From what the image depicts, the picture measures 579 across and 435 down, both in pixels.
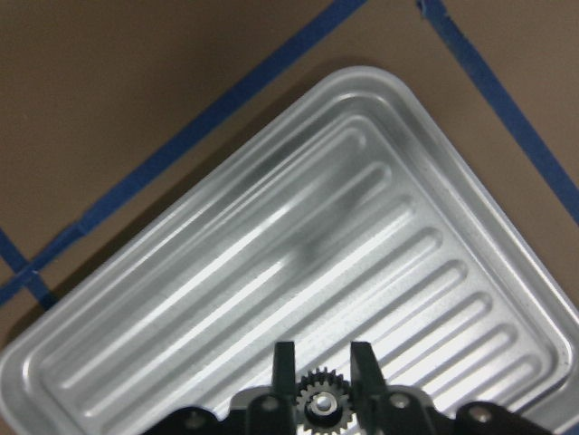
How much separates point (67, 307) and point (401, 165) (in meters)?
0.18

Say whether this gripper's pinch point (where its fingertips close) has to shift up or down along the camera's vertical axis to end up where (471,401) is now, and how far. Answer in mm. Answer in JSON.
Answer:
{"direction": "down", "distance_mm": 34}

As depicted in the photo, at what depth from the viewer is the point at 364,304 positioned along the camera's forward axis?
209 millimetres

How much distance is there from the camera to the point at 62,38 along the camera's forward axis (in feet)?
0.68

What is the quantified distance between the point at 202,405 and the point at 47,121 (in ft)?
0.54

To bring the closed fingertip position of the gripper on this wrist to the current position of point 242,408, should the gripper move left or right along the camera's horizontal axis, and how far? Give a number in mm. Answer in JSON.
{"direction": "left", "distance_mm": 26}

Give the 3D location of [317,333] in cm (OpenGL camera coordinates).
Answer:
(1.3, -5.8, -21.1)

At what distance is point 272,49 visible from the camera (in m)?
0.20

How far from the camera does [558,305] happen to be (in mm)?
201

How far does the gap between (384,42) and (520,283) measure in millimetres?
132

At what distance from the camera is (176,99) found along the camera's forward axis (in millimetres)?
206

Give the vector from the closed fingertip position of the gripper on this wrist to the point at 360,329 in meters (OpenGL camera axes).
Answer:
(0.023, 0.002, -0.050)

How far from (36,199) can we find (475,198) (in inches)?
8.58

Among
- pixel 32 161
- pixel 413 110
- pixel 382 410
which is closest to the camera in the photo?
pixel 382 410

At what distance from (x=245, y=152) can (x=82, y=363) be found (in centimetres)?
14.1

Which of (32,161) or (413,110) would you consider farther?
(32,161)

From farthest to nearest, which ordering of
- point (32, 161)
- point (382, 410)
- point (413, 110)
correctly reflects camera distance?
1. point (32, 161)
2. point (413, 110)
3. point (382, 410)

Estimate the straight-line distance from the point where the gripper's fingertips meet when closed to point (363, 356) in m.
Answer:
0.02

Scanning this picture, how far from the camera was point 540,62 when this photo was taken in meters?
0.19

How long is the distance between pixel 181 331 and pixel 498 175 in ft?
0.57

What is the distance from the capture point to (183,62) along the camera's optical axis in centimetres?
20.4

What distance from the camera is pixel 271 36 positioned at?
200mm

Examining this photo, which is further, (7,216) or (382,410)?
(7,216)

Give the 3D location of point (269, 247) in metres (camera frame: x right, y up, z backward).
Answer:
(-0.011, -0.015, -0.209)

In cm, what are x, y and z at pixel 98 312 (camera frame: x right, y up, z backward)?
(-10.0, -4.9, -21.7)

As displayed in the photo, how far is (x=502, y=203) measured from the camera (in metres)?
0.20

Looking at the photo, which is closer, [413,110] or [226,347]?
[413,110]
